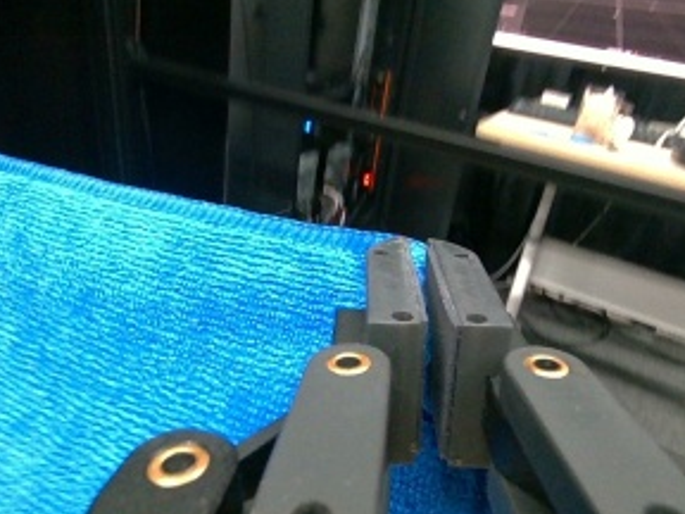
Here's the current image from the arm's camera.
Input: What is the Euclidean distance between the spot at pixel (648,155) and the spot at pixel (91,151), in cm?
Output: I'd say 131.2 centimetres.
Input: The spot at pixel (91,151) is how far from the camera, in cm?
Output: It's about 137.1 centimetres away.
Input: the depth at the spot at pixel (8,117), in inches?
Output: Depth: 46.8 inches.
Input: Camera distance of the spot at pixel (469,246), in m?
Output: Roughly 1.979 metres from the viewpoint.
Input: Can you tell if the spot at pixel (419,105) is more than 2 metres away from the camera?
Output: nope
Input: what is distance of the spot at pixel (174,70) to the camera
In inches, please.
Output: It's roughly 48.6 inches from the lens.
